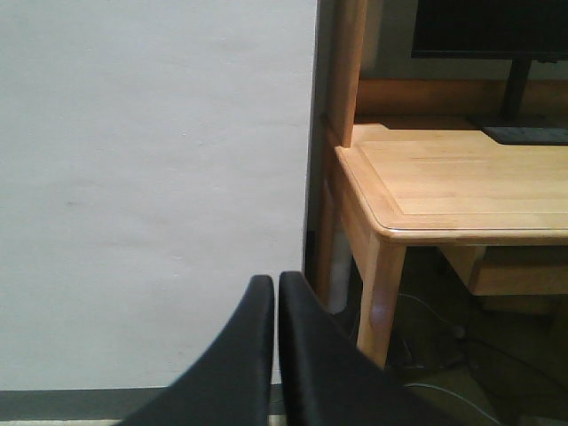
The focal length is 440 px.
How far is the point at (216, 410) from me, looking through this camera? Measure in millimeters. 61
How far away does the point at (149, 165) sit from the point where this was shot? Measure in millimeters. 807
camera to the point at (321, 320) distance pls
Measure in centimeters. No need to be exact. 9
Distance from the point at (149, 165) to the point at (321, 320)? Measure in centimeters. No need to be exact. 76
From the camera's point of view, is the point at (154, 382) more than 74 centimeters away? yes
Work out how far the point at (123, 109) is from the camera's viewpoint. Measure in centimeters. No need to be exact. 76
